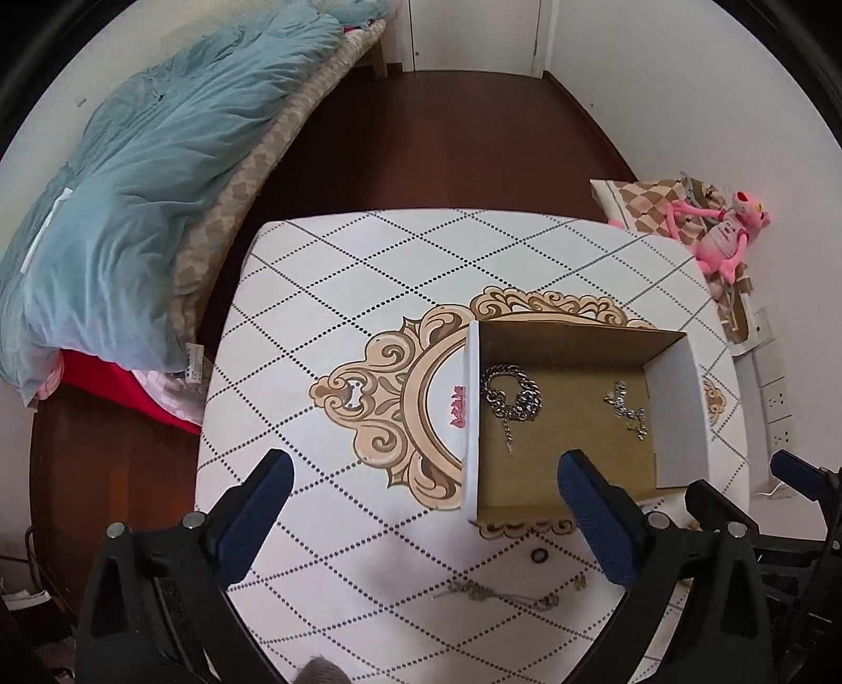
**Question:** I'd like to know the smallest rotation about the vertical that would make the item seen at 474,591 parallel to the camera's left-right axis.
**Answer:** approx. 14 degrees

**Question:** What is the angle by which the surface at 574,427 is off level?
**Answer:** approx. 1 degree

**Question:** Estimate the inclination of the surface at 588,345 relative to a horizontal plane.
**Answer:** approx. 87 degrees

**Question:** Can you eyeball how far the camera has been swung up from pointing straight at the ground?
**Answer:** approx. 25 degrees

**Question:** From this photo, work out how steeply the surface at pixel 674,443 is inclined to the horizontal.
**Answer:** approx. 90 degrees

